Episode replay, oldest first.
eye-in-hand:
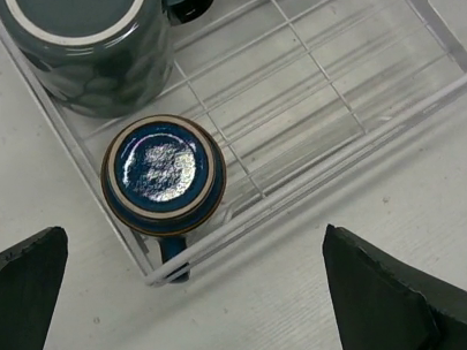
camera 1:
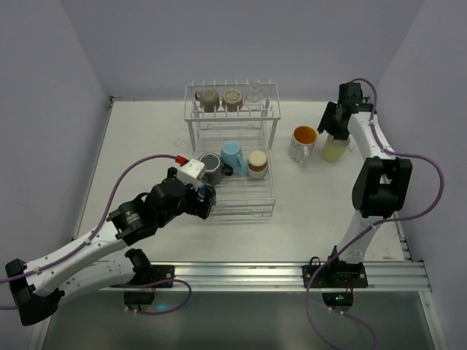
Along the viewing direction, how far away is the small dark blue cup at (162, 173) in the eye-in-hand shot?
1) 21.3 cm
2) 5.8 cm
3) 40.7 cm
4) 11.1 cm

1

